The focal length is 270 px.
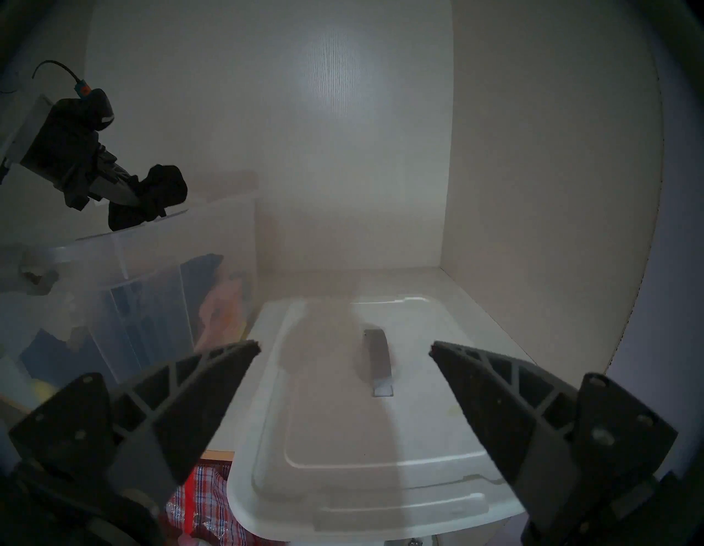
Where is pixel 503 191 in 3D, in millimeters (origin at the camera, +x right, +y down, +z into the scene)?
(263, -132, 428)

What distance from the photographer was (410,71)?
562 millimetres

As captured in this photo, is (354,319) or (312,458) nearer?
(312,458)

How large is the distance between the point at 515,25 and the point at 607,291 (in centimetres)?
40.8

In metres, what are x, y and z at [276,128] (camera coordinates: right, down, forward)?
(-0.166, -0.328, 0.598)

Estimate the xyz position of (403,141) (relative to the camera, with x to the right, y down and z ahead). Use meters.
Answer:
(0.133, -0.305, 0.619)

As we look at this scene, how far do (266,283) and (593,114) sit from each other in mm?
653

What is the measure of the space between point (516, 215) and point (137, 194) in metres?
0.55

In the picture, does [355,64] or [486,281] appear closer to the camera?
[486,281]

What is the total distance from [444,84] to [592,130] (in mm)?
440

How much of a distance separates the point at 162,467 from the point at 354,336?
0.37 meters

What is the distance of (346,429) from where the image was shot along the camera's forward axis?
0.26 metres

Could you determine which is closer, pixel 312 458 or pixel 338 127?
pixel 312 458

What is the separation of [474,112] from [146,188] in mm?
590

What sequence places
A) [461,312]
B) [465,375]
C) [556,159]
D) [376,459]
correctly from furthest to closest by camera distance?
[461,312]
[556,159]
[376,459]
[465,375]

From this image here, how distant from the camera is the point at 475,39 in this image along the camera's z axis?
0.44 m

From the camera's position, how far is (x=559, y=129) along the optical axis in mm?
286

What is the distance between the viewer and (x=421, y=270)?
2.338 ft

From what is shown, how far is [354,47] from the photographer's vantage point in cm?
54.0

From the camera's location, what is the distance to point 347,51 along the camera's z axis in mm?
543

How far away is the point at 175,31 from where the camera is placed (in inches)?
19.41

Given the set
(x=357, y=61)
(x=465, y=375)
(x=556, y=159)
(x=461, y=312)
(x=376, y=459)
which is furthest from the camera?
(x=357, y=61)

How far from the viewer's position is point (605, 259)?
0.785 feet
